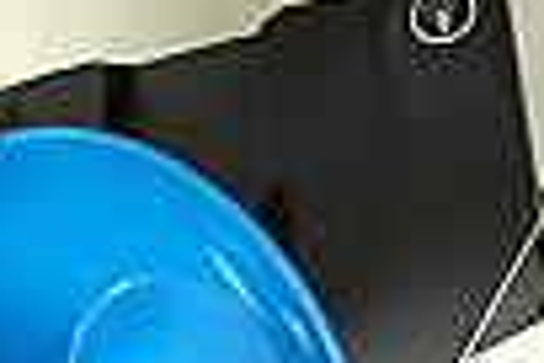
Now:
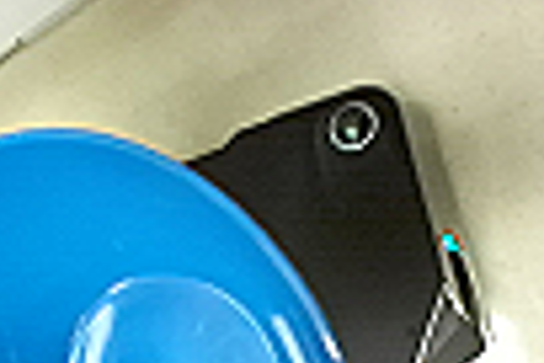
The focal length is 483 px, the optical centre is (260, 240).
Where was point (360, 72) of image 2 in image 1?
out of view
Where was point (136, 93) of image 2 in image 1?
out of view
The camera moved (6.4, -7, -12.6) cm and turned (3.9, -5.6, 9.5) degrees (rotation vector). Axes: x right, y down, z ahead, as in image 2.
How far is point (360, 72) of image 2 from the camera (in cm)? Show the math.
In image 1: out of view, so can't triangulate
Estimated depth ≈ 84.9 cm
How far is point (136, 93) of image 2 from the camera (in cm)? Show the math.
In image 1: out of view, so can't triangulate
Estimated depth ≈ 106.3 cm
